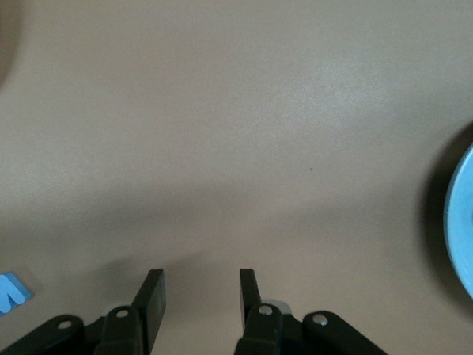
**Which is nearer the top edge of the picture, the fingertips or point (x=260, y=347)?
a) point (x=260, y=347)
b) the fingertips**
b

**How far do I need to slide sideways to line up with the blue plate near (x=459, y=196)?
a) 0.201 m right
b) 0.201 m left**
a

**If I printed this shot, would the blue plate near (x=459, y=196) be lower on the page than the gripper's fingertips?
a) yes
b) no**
b

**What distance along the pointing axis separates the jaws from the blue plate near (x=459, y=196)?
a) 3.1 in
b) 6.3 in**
a

